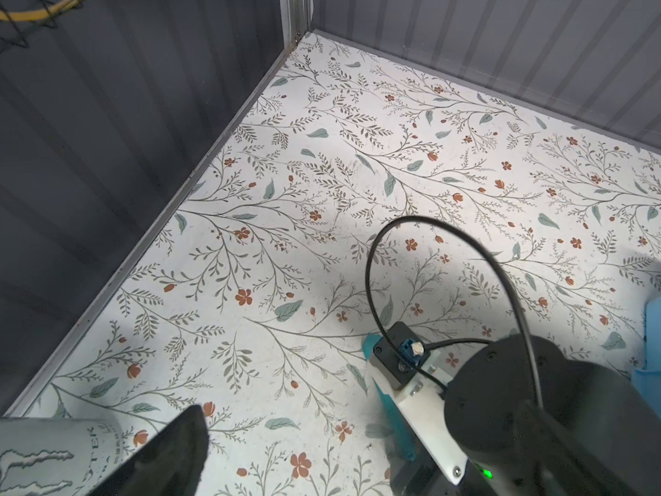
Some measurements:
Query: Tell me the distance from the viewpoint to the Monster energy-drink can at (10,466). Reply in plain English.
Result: The estimated depth of the Monster energy-drink can at (10,466) from the camera is 19.1 centimetres.
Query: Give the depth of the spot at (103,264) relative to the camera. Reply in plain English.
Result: The z-distance from the camera to the spot at (103,264) is 39.4 centimetres.
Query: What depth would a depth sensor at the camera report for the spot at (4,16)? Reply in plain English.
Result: The depth of the spot at (4,16) is 23.8 centimetres.
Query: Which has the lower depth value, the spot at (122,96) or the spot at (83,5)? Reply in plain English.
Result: Of the spot at (122,96) and the spot at (83,5), nearest the camera position is the spot at (83,5).
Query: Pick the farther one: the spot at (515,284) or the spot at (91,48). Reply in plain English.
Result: From the camera's viewpoint, the farther of the spot at (515,284) and the spot at (91,48) is the spot at (515,284).
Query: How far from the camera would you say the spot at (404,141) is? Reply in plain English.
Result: The spot at (404,141) sits 47.0 centimetres from the camera.
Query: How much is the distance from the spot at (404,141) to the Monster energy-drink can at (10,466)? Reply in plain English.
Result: Measured point to point, the spot at (404,141) and the Monster energy-drink can at (10,466) are 48.0 centimetres apart.
